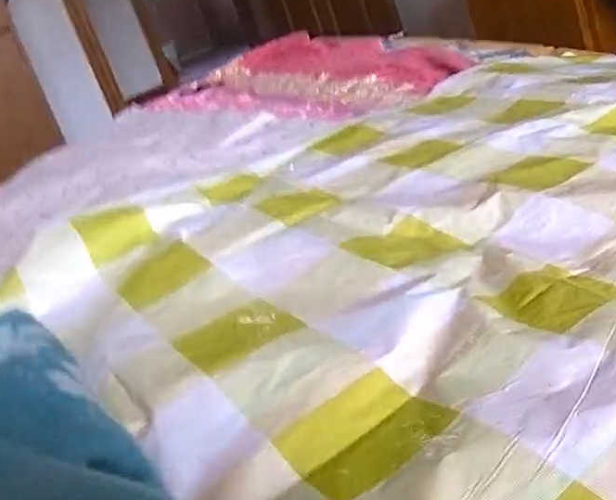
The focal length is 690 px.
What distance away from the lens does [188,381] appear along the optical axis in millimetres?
313

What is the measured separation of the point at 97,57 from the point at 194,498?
2.675 meters

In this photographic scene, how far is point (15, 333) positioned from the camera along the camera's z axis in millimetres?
347

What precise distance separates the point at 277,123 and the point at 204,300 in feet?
1.307

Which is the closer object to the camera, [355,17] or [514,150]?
[514,150]

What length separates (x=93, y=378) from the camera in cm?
34.4

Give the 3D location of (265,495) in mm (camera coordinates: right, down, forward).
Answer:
(-15, 86, 231)

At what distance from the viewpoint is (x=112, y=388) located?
1.076 ft

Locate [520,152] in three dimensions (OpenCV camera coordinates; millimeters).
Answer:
(147, -72, 465)

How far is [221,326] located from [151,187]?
306 mm

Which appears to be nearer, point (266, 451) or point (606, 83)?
point (266, 451)

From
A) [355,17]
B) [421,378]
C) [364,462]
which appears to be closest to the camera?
[364,462]

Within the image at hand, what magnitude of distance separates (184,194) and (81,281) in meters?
0.135

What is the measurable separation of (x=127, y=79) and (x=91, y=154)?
310.3 centimetres

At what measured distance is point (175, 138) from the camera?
0.837m

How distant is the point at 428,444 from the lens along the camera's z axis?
228 millimetres

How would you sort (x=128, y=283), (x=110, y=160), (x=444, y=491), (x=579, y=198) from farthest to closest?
(x=110, y=160) → (x=128, y=283) → (x=579, y=198) → (x=444, y=491)

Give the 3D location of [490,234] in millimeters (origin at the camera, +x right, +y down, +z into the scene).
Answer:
(98, -11, 363)

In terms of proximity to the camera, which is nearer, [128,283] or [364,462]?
[364,462]

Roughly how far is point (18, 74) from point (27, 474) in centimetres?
210.1

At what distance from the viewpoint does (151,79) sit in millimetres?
3974

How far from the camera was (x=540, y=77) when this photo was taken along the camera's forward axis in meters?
0.646

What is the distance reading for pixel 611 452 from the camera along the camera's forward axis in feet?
0.633
